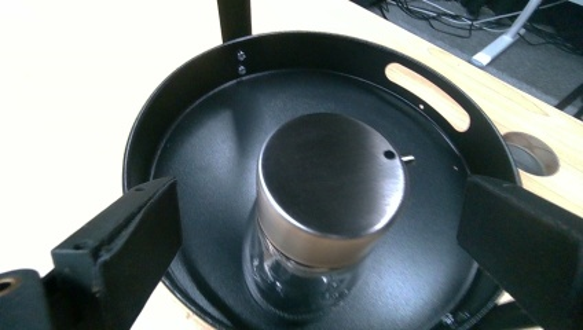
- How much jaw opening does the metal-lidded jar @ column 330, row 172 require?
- 3.9cm
